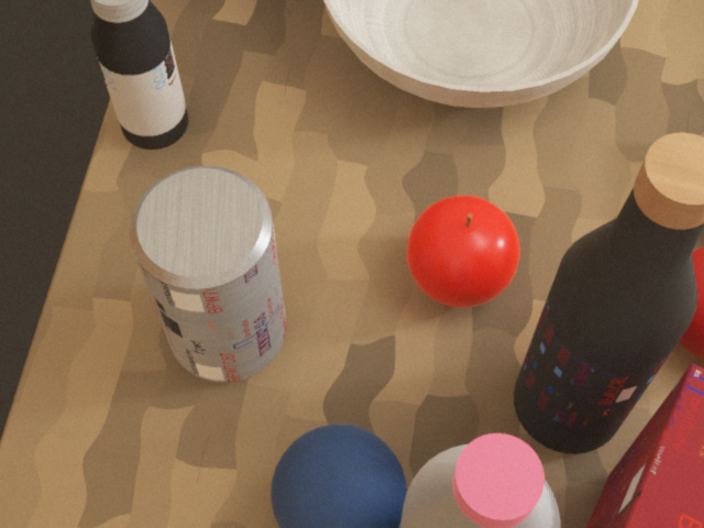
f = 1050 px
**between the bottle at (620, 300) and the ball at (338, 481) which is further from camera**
ball

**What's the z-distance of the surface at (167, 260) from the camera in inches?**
18.6

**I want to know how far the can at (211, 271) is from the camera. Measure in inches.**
18.5

